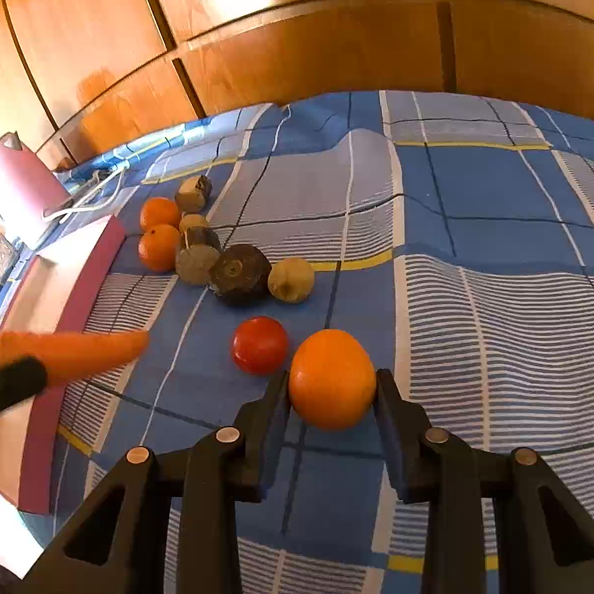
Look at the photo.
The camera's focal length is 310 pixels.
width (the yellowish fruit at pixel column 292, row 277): 2.6 cm
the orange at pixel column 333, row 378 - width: 3.1 cm
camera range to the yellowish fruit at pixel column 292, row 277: 16.8 cm
